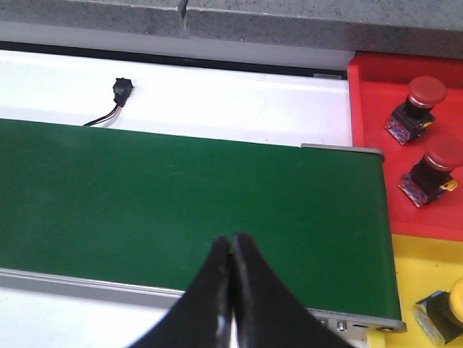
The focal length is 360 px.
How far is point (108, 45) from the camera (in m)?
0.51
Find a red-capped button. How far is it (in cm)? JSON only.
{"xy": [428, 90], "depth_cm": 37.4}
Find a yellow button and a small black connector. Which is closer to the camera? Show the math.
Yellow button: pixel (456, 300), depth ≈ 26.1 cm
Small black connector: pixel (123, 87), depth ≈ 47.1 cm
Comparison: 26.1 < 47.1
Answer: yellow button
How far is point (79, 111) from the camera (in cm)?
46.6
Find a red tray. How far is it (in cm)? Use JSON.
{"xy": [380, 76], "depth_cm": 47.7}
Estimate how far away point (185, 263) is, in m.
0.29
